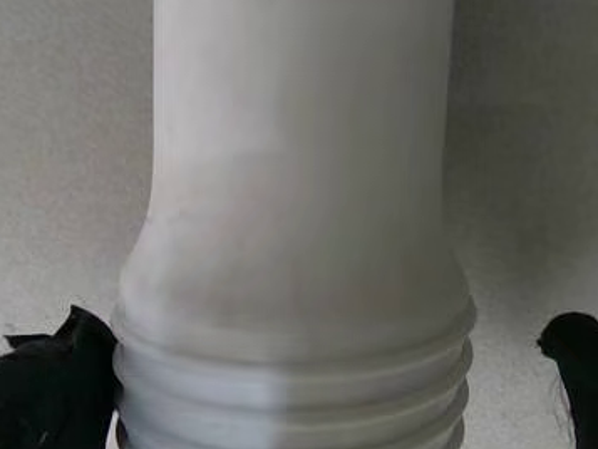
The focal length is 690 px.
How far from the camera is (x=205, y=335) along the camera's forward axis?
0.072 m

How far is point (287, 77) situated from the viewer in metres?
0.071

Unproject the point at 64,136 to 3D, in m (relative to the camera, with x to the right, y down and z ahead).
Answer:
(-0.037, -0.014, 0.109)

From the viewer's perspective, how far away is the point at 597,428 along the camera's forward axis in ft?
0.257

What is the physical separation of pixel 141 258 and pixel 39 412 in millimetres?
22

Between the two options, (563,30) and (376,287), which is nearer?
(376,287)

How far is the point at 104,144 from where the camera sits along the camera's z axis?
0.356 feet

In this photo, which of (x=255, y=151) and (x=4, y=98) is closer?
(x=255, y=151)

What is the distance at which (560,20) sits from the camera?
10.0 centimetres

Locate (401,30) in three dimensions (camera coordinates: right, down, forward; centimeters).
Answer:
(1.1, -2.0, 7.2)

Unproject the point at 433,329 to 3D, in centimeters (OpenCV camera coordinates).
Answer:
(1.5, 1.2, 7.5)

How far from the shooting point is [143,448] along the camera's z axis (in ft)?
0.264

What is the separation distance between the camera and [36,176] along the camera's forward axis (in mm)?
111

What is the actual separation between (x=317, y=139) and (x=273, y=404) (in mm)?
28

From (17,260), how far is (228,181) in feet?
0.192

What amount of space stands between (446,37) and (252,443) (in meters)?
0.050

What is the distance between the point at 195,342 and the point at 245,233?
0.51 inches

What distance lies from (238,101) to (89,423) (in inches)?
1.60

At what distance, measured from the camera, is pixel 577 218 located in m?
0.107

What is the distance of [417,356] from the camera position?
2.88 inches
